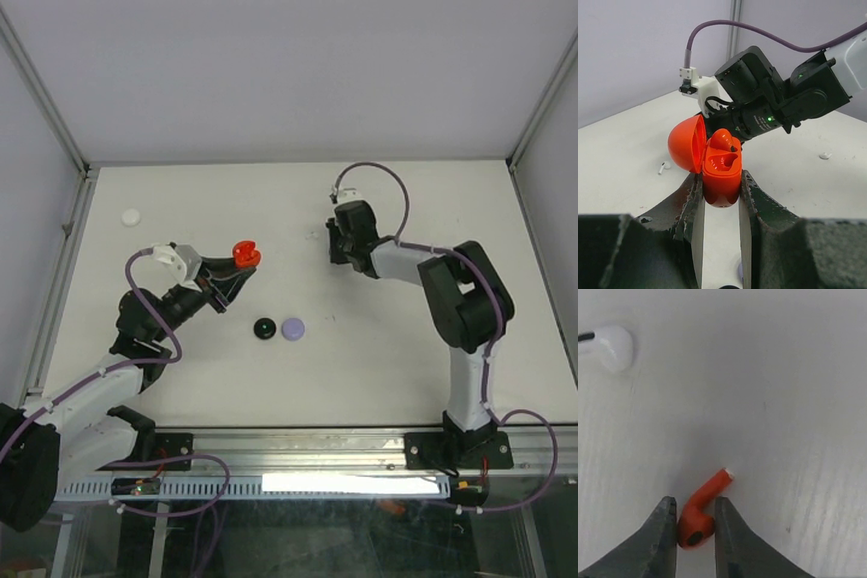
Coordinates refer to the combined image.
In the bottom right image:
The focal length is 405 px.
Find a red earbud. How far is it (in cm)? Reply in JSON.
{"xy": [711, 491], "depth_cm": 14.8}
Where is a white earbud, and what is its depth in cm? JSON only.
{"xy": [596, 345], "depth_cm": 14.5}
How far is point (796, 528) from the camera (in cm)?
14.9
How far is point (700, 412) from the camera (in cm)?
15.1
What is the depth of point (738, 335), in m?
0.149
